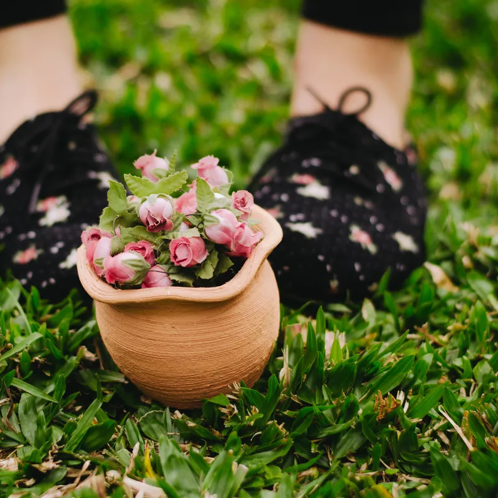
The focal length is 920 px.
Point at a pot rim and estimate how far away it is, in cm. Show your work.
Pixel: (187, 291)
Edge pixels: (92, 296), (282, 236)
Size in pixels = sqrt((282 - 92)^2 + (296 - 236)^2) = 199 px
Physical size: about 10.2 cm
Depth = focal length * physical size / size in pixels = 920 * 10.2 / 199 = 47.2 cm
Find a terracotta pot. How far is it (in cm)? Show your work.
Pixel: (193, 327)
Edge pixels: (108, 349), (280, 304)
Size in pixels = sqrt((280 - 108)^2 + (349 - 304)^2) = 178 px
Physical size: about 9.4 cm
Depth = focal length * physical size / size in pixels = 920 * 9.4 / 178 = 48.6 cm
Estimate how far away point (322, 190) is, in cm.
60.9
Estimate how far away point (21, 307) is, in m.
0.591
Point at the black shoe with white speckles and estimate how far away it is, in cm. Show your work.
Pixel: (341, 206)
Edge pixels: (326, 106), (354, 298)
Size in pixels = sqrt((354 - 326)^2 + (298 - 106)^2) = 194 px
Physical size: about 12.9 cm
Depth = focal length * physical size / size in pixels = 920 * 12.9 / 194 = 61.2 cm
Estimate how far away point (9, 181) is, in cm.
62.7
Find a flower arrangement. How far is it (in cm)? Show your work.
Pixel: (171, 226)
Edge pixels: (86, 246), (251, 206)
Size in pixels = sqrt((251 - 86)^2 + (246 - 206)^2) = 170 px
Physical size: about 8.8 cm
Depth = focal length * physical size / size in pixels = 920 * 8.8 / 170 = 47.6 cm
